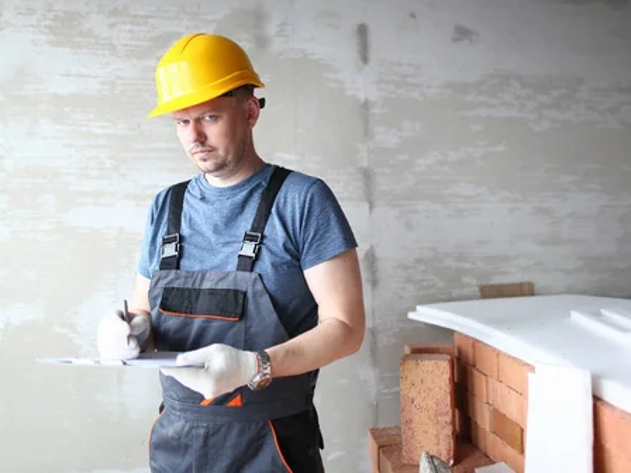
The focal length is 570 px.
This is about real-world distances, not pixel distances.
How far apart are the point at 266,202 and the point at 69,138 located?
4.64 ft

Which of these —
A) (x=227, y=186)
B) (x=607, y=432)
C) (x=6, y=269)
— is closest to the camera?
(x=607, y=432)

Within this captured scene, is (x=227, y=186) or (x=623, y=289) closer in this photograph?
(x=227, y=186)

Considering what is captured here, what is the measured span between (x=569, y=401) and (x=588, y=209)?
1.71 meters

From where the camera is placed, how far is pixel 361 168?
2.65 m

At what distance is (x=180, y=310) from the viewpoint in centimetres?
155

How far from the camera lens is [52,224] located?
2.53 m

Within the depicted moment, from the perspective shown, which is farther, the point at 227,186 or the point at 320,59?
the point at 320,59

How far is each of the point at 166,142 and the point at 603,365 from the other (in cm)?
197

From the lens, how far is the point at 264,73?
2.64m

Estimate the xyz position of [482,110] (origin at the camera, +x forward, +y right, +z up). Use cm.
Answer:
(275, 82, 62)

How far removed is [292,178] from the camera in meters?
1.57

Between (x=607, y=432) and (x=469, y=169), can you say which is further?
(x=469, y=169)

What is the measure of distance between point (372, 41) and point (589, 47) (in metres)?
1.14

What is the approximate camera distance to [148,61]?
2.58m

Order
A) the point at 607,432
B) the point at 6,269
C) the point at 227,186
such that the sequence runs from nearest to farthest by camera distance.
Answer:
the point at 607,432 → the point at 227,186 → the point at 6,269

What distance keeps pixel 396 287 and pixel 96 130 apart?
4.97ft

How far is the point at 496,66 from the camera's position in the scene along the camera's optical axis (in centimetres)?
277

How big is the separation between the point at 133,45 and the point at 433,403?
1.97 meters

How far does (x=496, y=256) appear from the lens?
2729mm

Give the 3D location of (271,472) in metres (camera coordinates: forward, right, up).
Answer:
(1.45, -0.11, -0.60)

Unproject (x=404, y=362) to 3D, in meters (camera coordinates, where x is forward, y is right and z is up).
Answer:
(2.07, 0.33, -0.46)

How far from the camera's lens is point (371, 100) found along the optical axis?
8.76ft
